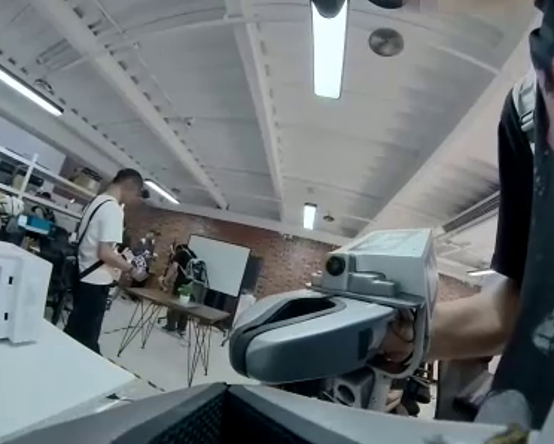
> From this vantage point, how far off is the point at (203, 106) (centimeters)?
253.2 cm, roughly.
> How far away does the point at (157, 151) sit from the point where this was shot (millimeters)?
3656 mm from the camera.
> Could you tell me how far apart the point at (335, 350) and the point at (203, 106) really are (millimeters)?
2957 mm
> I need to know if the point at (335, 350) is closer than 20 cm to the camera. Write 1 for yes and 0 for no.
1
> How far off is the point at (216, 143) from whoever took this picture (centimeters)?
Roughly 321.3 cm.
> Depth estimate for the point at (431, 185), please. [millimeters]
Maybe 2787 mm.
